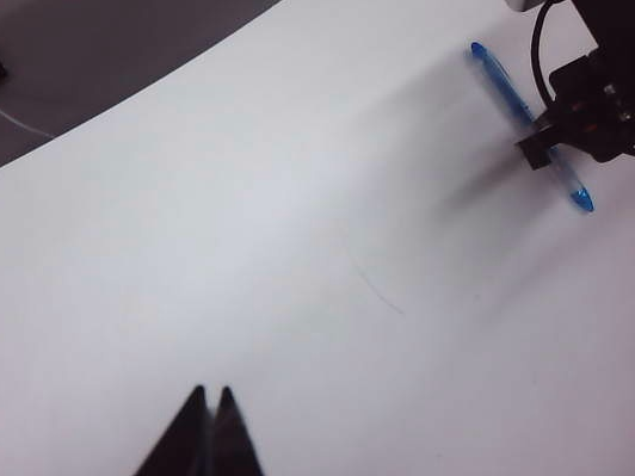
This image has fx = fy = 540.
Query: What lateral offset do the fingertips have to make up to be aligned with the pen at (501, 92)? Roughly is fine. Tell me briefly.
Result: Probably 8 inches to the right.
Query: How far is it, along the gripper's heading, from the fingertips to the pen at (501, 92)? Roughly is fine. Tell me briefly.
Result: 14 inches.
